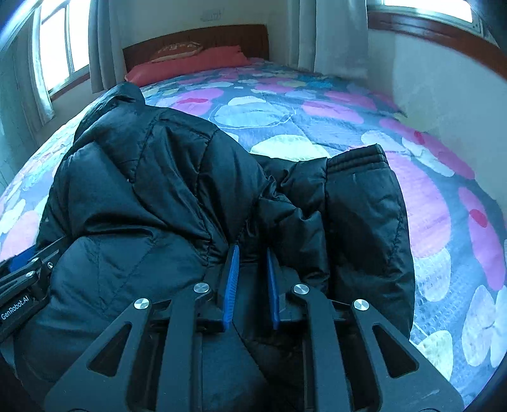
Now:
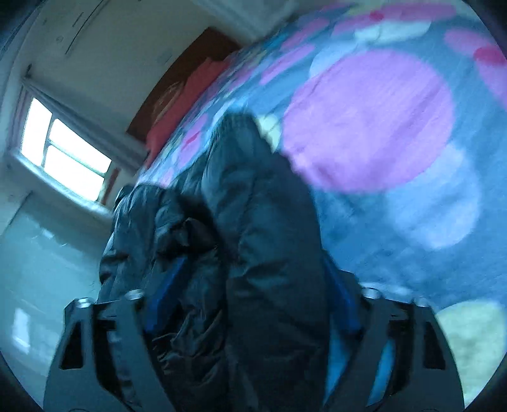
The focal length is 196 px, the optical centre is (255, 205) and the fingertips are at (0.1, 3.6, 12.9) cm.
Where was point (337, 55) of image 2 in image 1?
[388, 144]
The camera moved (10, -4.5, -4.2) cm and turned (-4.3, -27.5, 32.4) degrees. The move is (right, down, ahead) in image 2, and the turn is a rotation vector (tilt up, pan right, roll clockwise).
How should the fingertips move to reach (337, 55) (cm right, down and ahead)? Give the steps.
Match in image 1: (388, 144)
Lens distortion: too large to triangulate
Estimated depth ≈ 16.6 cm
Right of the camera ≈ 9.7 cm
Down from the camera ≈ -17.8 cm
From the fingertips = (right, down, depth) - fingertips = (9.7, -17.8, 16.6) - (0.1, 3.6, 12.9) = (9.6, -21.4, 3.7) cm
If I closed now, would that point be between the fingertips? no
